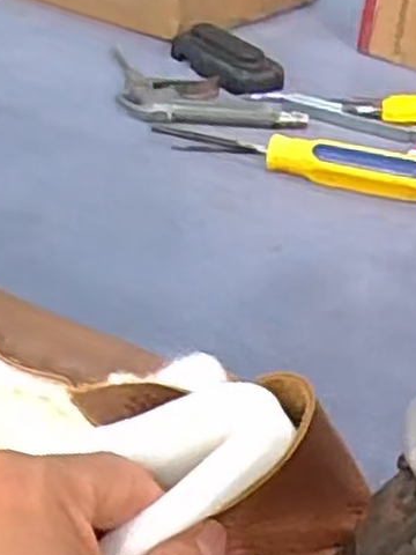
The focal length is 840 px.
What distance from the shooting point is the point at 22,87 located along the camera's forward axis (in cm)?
64.8

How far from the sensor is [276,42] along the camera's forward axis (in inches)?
31.06

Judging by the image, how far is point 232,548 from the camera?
0.839ft

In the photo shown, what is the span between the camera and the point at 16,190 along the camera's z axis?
0.516 metres

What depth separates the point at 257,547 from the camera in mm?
259

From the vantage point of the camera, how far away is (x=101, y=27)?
0.788m

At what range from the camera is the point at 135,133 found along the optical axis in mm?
606

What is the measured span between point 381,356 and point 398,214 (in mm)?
152

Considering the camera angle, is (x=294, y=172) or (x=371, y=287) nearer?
(x=371, y=287)

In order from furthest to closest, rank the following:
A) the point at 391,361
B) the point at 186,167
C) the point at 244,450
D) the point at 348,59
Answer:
the point at 348,59 → the point at 186,167 → the point at 391,361 → the point at 244,450

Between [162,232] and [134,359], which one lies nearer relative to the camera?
[134,359]

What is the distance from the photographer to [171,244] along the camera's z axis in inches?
19.46

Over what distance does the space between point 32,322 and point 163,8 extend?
0.448 metres

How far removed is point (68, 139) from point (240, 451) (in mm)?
389

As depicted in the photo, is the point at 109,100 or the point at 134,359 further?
the point at 109,100

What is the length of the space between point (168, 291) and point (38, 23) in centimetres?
43.2

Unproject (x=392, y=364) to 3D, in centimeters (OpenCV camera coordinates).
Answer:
(9.4, 4.4, 42.2)

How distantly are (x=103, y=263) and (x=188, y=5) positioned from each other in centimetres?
36.4

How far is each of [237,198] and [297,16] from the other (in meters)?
0.388

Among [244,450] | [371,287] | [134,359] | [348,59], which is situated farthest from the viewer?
[348,59]

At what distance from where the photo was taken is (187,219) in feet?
1.704

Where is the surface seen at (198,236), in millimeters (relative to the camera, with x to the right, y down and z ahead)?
(-5, -24, 505)

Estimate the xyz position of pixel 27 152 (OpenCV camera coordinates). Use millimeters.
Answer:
(-116, -81, 562)
